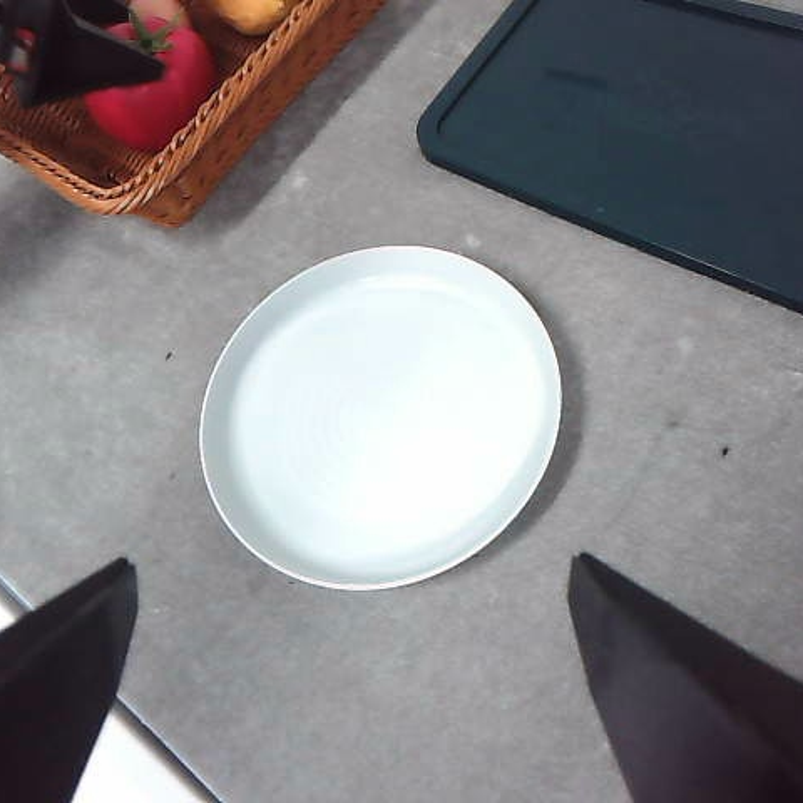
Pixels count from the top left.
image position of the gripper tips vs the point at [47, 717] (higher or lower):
higher
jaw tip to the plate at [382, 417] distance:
10.4 inches
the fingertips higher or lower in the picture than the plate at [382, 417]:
lower
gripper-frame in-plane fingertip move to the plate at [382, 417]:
0.6 inches right / 3.0 inches down
